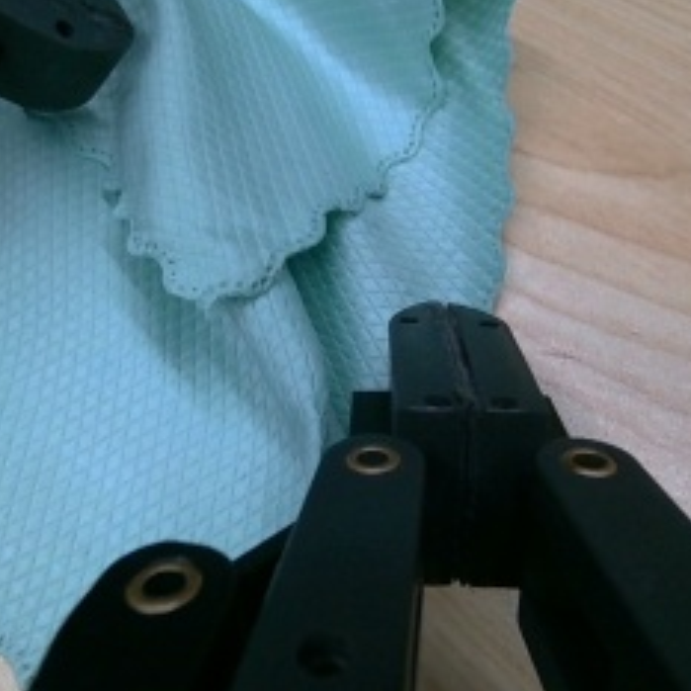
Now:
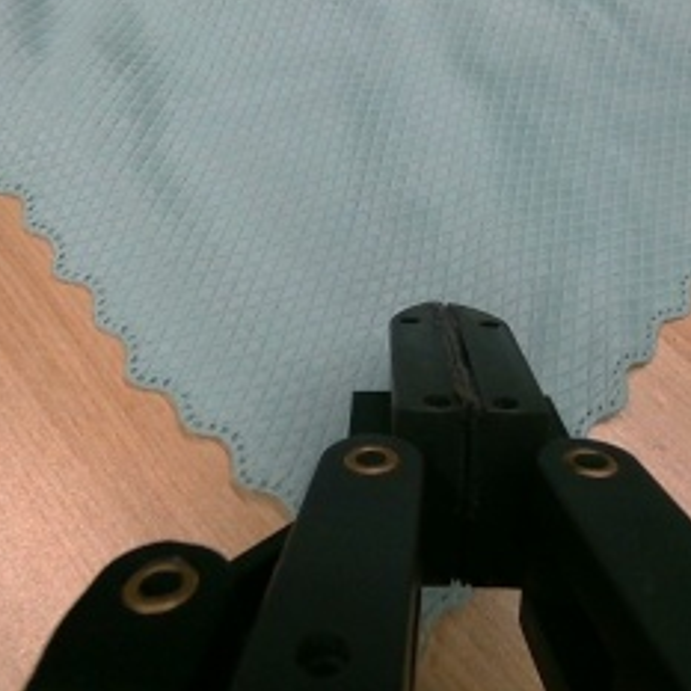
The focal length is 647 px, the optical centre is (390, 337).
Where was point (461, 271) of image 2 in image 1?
hidden
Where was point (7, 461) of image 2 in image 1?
out of view
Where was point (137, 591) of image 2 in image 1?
on the gripper
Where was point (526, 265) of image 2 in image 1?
hidden
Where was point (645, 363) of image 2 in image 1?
hidden
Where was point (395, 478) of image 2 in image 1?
on the gripper
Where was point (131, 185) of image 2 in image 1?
out of view
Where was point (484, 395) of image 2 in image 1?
on the gripper
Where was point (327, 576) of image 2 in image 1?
on the gripper
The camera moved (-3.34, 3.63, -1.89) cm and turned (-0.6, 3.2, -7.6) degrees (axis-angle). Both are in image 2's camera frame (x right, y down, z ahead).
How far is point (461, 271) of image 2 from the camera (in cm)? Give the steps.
Same point in image 1: hidden, so can't triangulate
Estimated depth ≈ 12.6 cm
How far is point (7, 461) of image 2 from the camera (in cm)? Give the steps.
Same point in image 1: out of view, so can't triangulate
Estimated depth ≈ 10.6 cm
